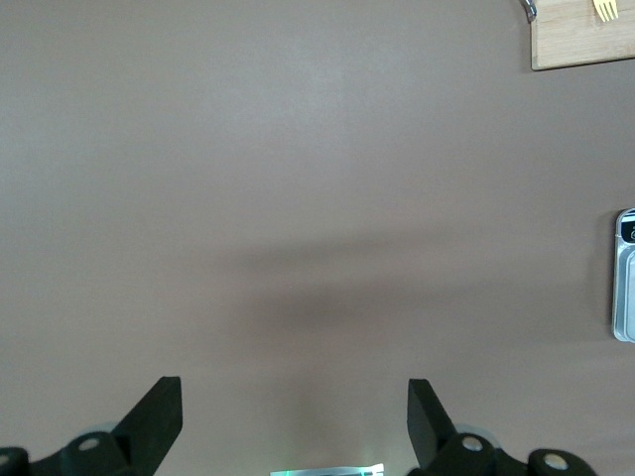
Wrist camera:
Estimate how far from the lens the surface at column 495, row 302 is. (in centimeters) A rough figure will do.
About 58 centimeters.

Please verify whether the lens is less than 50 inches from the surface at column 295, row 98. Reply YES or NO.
YES.

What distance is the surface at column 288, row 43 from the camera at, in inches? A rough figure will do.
About 20 inches.

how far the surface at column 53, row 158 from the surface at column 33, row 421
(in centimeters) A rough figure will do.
About 44 centimeters.

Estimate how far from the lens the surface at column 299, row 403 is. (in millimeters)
About 623 millimeters.

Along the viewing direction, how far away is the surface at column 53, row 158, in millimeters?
About 545 millimeters.

